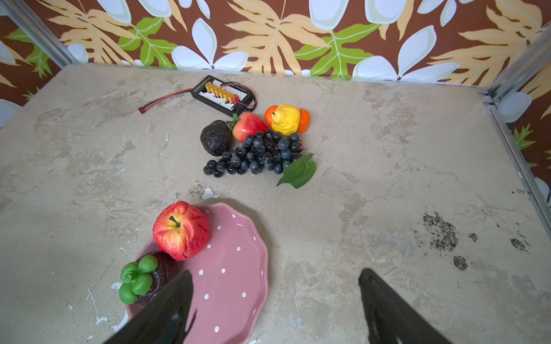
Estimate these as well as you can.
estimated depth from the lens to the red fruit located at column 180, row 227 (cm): 24.8
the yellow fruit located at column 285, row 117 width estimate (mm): 50
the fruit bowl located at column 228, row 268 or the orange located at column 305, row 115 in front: fruit bowl
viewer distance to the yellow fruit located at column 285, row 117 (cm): 33.9
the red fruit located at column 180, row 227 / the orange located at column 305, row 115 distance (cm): 28.1
